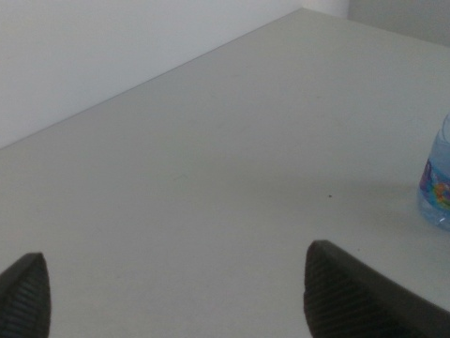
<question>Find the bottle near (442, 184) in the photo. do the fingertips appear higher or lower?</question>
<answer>lower</answer>
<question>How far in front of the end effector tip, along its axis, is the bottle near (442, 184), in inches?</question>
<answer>8.5 in</answer>
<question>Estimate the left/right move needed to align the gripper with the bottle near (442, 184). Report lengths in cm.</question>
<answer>22.2 cm to the right</answer>
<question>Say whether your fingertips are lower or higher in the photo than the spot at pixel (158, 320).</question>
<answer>higher</answer>
